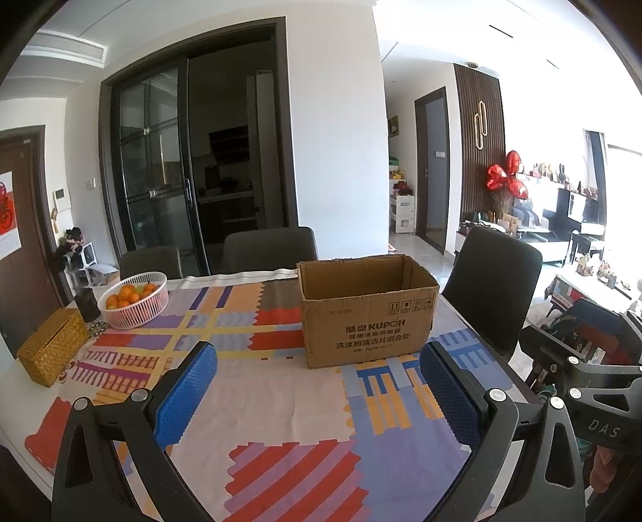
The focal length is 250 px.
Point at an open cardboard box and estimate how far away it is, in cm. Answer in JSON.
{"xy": [367, 306], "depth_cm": 37.5}
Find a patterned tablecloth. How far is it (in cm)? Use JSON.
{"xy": [280, 402], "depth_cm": 36.1}
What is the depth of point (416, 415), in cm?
31.2
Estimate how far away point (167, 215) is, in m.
1.595
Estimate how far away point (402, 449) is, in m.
0.263
